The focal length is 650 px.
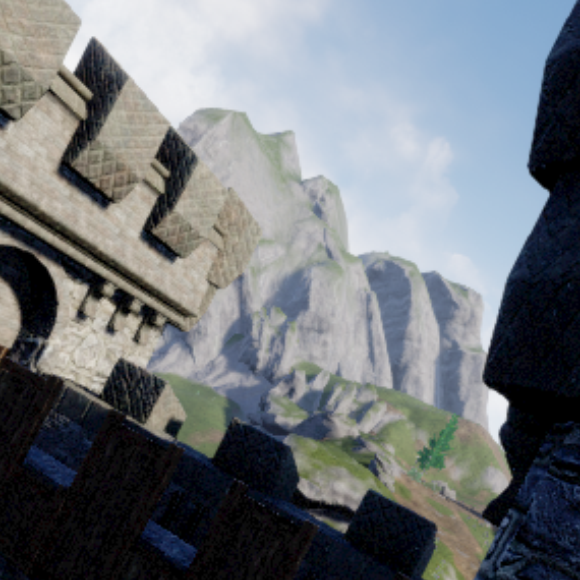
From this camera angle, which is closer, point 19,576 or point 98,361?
point 19,576

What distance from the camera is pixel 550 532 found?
11.5ft

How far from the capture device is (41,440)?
1286 centimetres

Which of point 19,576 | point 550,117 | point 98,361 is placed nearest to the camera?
point 550,117

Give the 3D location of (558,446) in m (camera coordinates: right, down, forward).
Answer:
(1.64, 0.96, 3.78)

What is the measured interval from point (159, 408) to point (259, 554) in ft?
22.6

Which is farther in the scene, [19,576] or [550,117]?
[19,576]

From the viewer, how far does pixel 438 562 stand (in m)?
47.6

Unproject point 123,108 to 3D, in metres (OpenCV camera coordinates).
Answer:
(-2.82, -2.91, 12.33)

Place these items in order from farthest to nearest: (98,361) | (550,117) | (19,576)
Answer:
(98,361)
(19,576)
(550,117)

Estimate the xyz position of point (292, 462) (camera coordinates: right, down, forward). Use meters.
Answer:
(0.05, 3.31, 11.90)

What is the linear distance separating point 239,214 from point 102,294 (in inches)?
170

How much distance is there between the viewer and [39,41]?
421 inches

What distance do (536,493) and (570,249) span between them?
1.43 meters

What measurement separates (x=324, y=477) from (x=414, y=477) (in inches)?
882

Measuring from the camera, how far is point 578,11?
14.7 ft

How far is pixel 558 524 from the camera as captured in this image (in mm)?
3514

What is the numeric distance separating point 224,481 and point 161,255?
5.86 m

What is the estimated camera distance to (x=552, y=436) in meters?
3.96

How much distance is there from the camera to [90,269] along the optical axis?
13603 mm

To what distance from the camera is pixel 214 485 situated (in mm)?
11192

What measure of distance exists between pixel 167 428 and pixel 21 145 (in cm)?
578
